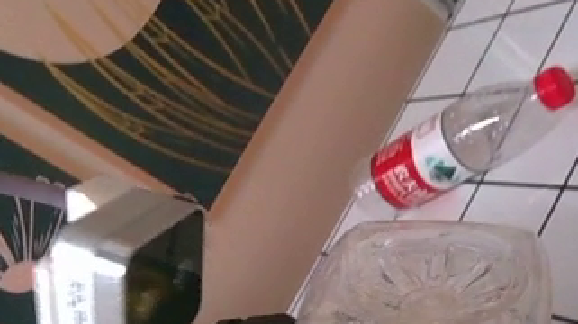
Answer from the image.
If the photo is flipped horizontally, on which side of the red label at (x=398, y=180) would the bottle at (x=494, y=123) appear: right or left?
Left.
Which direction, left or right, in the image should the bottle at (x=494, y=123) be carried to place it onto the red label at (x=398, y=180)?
Left.
